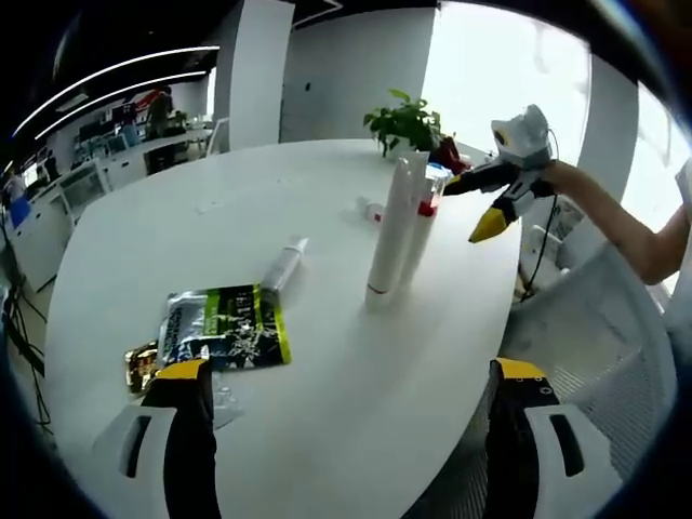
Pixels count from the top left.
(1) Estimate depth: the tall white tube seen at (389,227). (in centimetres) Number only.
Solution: 20.8
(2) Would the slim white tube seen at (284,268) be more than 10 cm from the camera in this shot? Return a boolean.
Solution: True
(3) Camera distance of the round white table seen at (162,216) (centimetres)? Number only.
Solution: 39.3
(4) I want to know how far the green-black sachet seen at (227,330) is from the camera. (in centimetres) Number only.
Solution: 22.1
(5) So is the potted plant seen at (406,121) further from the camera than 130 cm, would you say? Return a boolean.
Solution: False
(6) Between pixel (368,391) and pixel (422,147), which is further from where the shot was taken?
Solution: pixel (422,147)
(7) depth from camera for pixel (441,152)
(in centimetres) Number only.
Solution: 89.7
